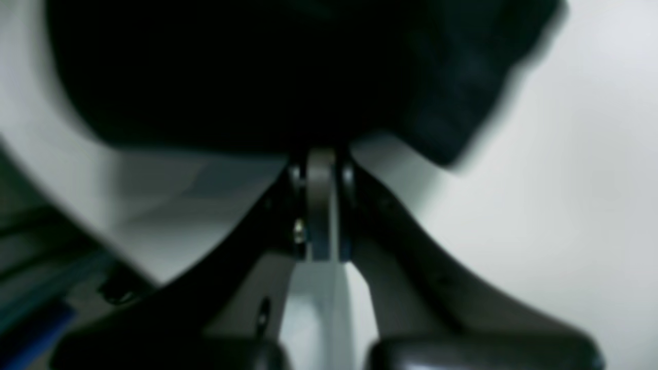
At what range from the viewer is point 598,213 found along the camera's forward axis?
0.495 ft

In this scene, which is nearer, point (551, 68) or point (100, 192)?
point (100, 192)

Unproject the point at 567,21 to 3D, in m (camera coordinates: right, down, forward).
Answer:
(0.114, -0.079, 0.133)

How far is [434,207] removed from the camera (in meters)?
0.133

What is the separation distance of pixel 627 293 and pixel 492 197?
117mm

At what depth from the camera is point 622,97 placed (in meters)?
0.143

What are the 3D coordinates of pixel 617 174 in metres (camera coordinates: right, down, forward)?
(0.155, -0.006, 0.149)

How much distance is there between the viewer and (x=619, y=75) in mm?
141

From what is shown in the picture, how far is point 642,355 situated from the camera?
0.176 meters

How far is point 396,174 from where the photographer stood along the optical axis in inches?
4.92

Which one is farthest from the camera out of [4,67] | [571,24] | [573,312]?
[573,312]

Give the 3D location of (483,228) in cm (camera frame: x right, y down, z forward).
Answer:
(7.7, 2.1, 14.0)

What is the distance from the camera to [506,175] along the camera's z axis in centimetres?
13.8

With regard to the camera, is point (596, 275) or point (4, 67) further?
point (596, 275)

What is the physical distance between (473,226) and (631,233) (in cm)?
10.3

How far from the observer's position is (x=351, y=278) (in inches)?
5.06

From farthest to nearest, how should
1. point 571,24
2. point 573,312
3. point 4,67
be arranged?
point 573,312
point 571,24
point 4,67

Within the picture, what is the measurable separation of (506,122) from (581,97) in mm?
44

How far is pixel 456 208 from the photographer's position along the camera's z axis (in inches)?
5.33

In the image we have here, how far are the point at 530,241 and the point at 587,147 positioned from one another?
0.056m

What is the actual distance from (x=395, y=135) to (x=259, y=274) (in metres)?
0.086

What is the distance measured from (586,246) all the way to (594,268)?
16 millimetres

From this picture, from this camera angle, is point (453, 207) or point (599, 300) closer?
point (453, 207)
